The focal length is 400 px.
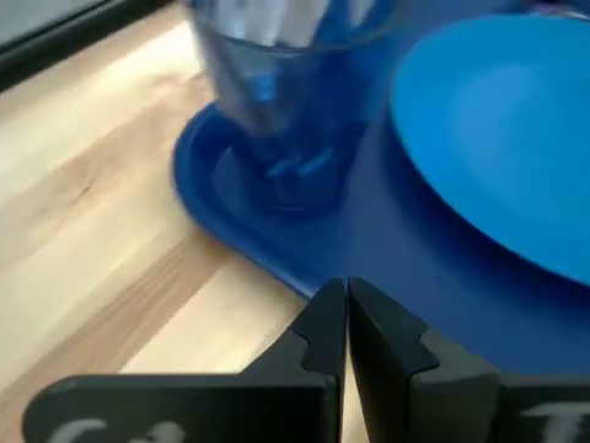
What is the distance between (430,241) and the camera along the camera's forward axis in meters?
0.233

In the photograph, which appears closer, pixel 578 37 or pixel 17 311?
pixel 17 311

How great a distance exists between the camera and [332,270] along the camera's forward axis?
0.221 m

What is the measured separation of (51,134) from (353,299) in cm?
26.9

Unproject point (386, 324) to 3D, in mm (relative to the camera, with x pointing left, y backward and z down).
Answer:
(-18, -76, 20)

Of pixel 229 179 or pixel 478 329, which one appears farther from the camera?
pixel 229 179

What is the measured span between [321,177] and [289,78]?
70 mm

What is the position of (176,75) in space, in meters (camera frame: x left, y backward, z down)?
(0.093, -0.317, -0.115)

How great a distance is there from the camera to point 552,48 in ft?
1.041

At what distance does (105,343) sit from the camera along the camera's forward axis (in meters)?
0.196

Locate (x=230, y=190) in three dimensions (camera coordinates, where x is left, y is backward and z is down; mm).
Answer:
(40, -249, -19)

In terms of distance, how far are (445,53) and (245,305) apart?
0.245 metres

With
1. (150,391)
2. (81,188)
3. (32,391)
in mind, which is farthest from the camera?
(81,188)

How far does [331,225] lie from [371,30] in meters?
0.107

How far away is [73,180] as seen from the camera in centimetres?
25.4

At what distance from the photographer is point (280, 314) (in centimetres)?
20.7

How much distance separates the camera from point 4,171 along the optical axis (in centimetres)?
25.6

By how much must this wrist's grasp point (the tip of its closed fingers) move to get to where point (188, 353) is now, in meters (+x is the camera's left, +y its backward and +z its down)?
(0.065, -0.086, 0.044)

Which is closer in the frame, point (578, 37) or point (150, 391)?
point (150, 391)

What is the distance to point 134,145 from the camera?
27.3 cm

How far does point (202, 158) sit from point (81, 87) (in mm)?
131

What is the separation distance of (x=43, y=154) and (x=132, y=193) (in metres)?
0.071

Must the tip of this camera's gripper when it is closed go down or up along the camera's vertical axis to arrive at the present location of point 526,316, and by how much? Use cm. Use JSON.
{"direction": "down", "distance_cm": 3.1}

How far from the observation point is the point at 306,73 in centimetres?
17.0

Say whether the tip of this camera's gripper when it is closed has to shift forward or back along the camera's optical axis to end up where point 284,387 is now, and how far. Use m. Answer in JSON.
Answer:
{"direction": "back", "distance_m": 0.074}

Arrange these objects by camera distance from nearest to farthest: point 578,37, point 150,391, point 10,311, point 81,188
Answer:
point 150,391 < point 10,311 < point 81,188 < point 578,37

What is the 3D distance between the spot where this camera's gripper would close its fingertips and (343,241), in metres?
0.124
